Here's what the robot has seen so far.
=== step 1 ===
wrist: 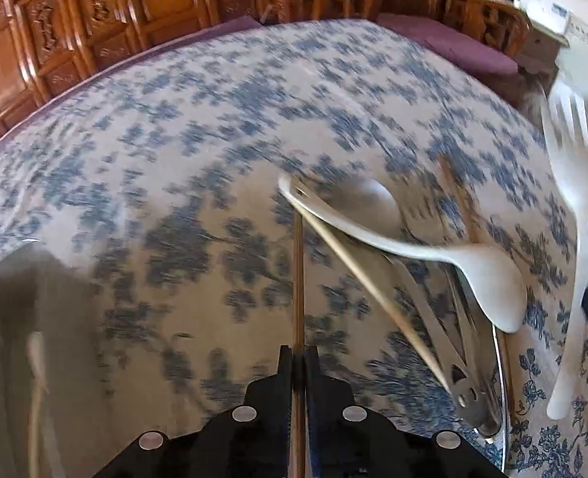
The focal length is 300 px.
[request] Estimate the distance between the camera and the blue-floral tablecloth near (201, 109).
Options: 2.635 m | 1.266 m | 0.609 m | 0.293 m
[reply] 0.293 m
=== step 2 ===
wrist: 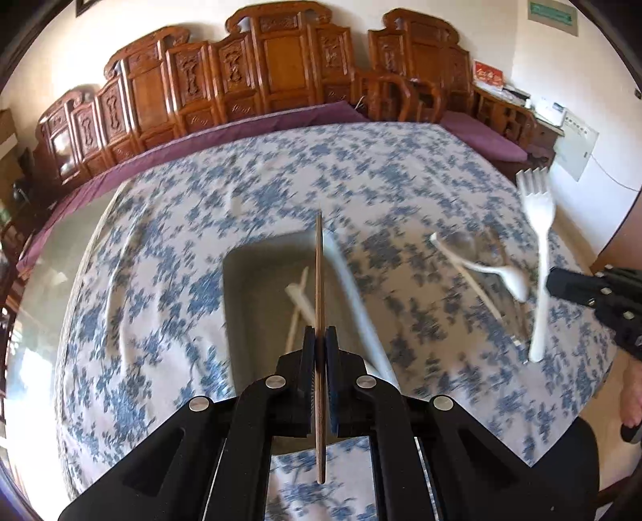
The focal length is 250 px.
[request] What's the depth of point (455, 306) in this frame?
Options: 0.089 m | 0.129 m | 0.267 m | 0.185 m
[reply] 0.267 m
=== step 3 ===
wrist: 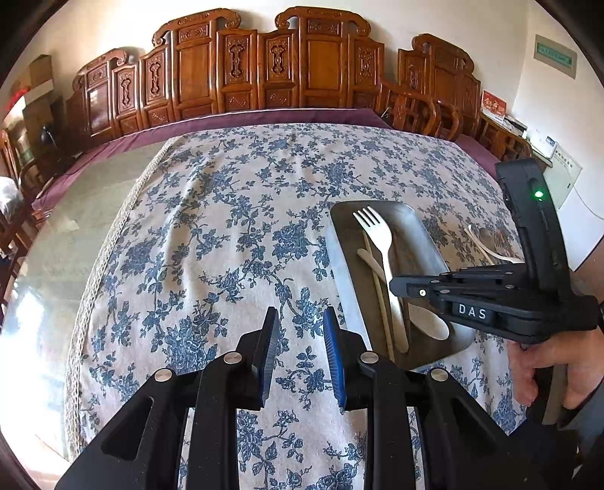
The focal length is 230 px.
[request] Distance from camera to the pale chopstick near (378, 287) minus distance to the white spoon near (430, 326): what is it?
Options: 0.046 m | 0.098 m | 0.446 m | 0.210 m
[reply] 0.046 m
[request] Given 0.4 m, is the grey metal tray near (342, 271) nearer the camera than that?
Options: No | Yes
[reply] Yes
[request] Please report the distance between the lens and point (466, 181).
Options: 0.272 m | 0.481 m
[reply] 0.481 m
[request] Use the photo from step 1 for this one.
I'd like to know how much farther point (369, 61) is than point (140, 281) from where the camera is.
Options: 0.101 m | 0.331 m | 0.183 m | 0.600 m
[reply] 0.183 m
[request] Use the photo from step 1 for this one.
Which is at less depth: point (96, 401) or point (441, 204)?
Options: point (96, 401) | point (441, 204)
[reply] point (96, 401)
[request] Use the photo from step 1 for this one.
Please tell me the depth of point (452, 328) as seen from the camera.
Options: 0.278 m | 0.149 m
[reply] 0.149 m
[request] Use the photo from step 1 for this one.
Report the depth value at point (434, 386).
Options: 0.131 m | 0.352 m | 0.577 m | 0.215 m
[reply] 0.131 m
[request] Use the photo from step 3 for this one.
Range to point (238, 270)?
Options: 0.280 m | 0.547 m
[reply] 0.280 m
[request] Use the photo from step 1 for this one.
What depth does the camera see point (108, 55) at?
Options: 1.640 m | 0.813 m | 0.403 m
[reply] 0.813 m
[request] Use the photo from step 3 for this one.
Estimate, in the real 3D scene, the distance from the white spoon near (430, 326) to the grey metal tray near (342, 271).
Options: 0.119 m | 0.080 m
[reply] 0.119 m
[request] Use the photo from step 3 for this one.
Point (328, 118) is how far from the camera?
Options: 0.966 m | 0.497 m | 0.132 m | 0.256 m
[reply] 0.966 m
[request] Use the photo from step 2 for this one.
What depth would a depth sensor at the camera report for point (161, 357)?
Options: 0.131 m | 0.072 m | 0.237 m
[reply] 0.237 m
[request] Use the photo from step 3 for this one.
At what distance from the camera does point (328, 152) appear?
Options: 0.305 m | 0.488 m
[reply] 0.488 m
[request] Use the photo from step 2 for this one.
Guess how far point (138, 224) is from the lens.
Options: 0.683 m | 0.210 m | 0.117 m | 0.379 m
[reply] 0.379 m
